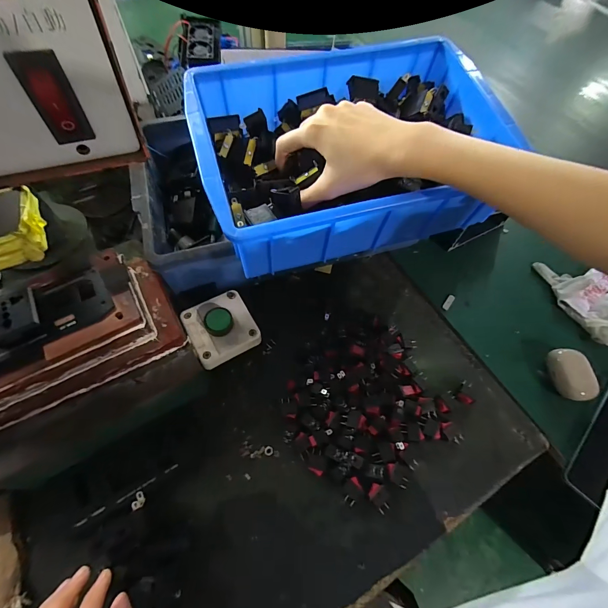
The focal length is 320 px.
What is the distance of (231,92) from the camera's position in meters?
0.33

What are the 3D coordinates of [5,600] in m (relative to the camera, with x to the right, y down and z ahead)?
(-0.250, 0.248, 0.265)

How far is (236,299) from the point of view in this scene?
356 mm

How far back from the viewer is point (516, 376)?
385 mm

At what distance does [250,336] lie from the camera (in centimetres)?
33.9

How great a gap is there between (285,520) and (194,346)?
0.19 meters

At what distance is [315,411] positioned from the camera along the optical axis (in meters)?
0.34

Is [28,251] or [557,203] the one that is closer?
[28,251]

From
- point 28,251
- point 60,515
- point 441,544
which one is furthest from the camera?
point 441,544

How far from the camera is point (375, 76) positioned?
35.8 centimetres

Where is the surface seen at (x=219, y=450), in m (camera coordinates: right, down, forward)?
(-0.088, 0.153, 0.332)

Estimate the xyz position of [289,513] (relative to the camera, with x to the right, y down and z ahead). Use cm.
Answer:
(-1.4, 20.5, 30.9)

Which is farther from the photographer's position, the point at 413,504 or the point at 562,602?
the point at 413,504

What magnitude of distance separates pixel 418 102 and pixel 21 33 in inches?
13.52

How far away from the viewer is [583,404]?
0.36 m

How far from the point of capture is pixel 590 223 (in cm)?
22.1

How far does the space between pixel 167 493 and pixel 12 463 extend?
128 millimetres

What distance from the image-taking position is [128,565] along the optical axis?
273 millimetres

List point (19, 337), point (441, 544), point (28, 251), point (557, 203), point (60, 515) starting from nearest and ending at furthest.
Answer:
point (28, 251)
point (557, 203)
point (19, 337)
point (60, 515)
point (441, 544)

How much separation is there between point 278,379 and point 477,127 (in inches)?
13.43

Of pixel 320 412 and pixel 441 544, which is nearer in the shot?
pixel 320 412

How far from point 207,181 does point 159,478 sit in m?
0.28

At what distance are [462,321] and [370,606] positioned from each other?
1.192 feet
